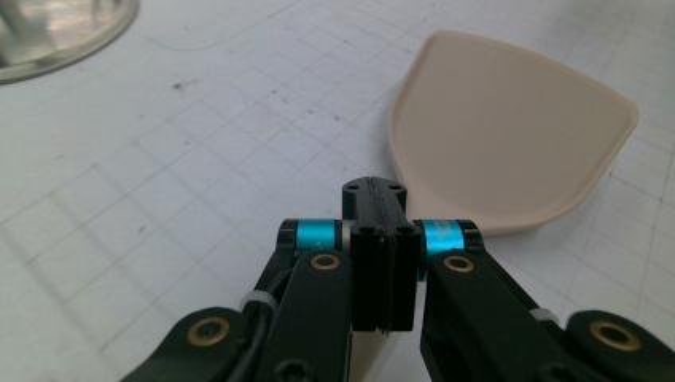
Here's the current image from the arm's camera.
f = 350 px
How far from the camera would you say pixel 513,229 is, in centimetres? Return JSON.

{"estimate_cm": 14.9}

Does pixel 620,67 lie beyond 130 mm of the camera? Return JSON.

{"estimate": true}

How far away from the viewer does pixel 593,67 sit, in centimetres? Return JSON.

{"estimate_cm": 22.7}

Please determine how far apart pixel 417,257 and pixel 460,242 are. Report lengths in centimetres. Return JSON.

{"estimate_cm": 1.2}

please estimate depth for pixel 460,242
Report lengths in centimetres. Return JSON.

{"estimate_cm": 7.8}

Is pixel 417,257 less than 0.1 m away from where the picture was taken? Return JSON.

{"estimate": true}

